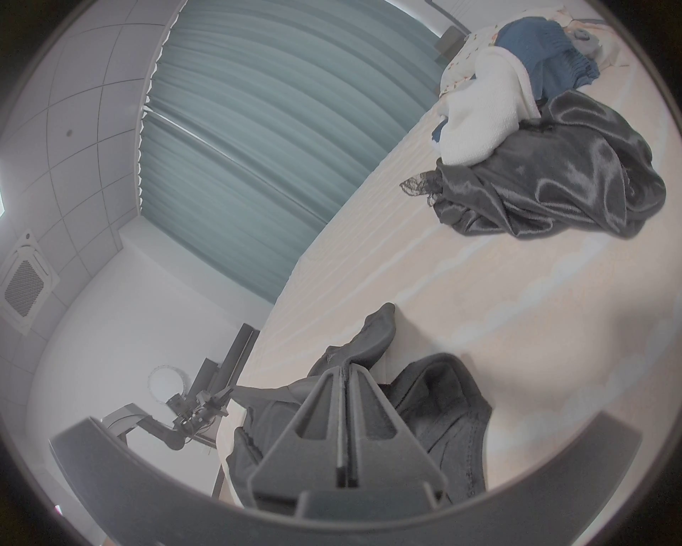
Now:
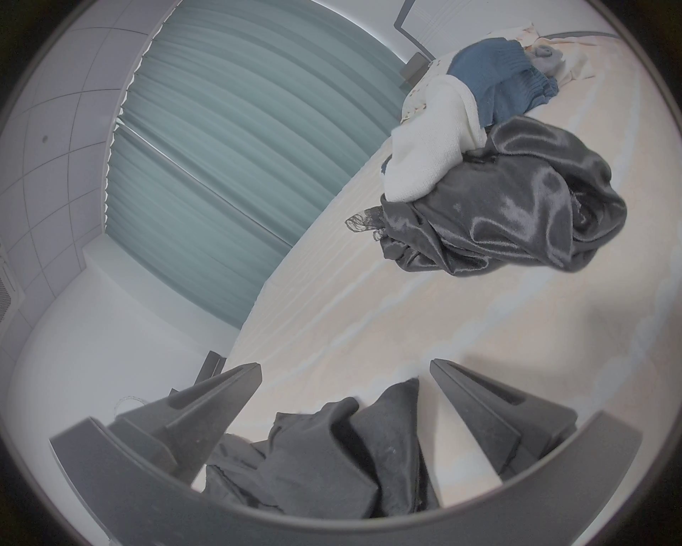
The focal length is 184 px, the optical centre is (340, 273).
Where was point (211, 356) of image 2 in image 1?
[245, 328]
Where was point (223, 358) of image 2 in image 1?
[256, 330]
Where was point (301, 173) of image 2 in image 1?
[336, 149]
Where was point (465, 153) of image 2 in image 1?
[521, 121]
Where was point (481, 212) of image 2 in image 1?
[546, 174]
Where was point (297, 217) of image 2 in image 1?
[332, 194]
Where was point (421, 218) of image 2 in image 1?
[483, 180]
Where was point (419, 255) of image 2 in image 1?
[479, 218]
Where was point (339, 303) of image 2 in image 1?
[388, 271]
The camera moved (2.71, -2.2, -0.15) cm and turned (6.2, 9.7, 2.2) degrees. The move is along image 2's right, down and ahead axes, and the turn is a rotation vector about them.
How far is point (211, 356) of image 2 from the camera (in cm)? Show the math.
In image 1: (245, 328)
Lens distortion: too large to triangulate
Depth by eye ≈ 187.3 cm
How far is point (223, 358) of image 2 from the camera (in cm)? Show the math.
In image 1: (256, 330)
Lens distortion: too large to triangulate
Depth by eye ≈ 193.6 cm
